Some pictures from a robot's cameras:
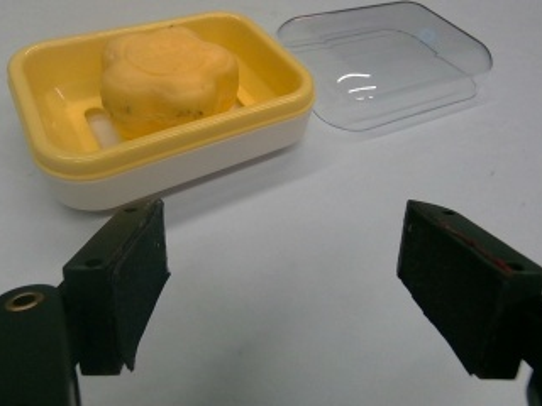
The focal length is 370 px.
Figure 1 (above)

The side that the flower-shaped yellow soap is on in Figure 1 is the left.
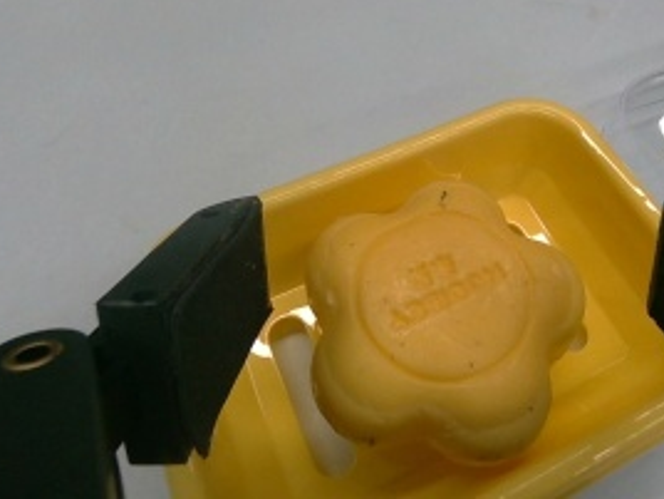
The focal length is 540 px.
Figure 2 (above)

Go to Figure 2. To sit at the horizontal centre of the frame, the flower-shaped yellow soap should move left.
